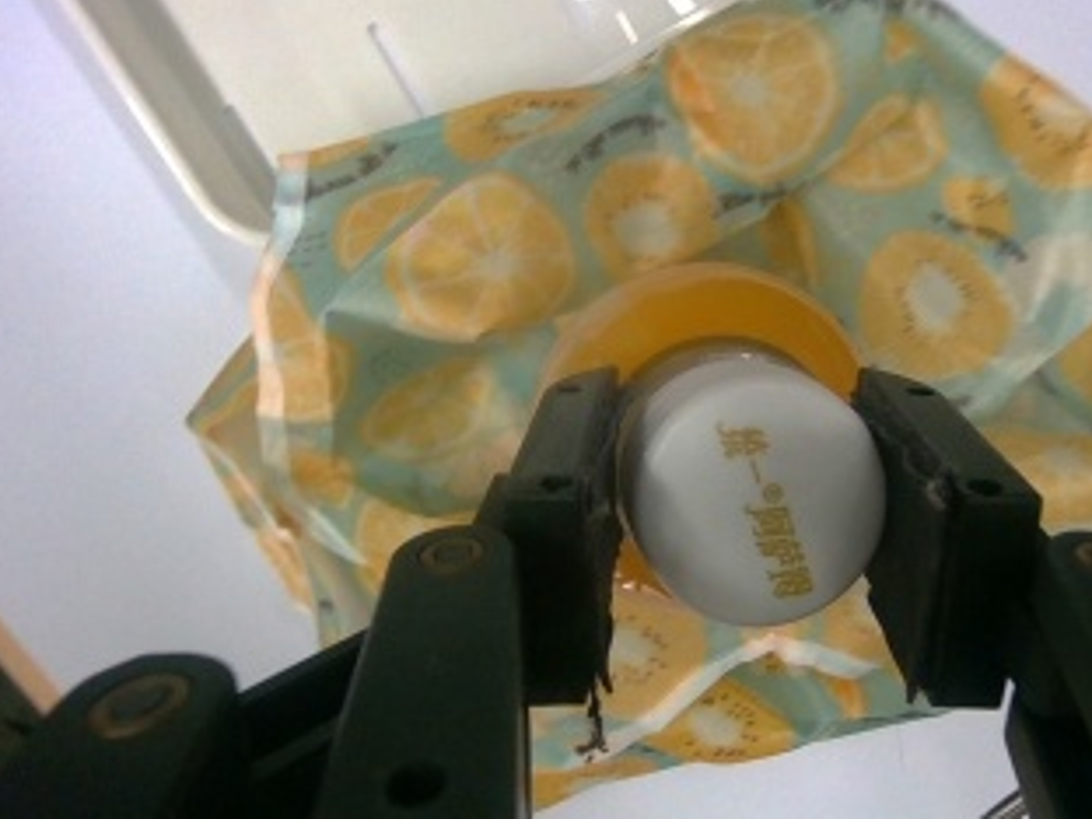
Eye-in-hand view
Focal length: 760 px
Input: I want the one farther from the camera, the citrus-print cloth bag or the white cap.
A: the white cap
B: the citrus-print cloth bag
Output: B
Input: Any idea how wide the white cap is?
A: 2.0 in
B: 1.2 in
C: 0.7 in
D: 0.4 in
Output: B
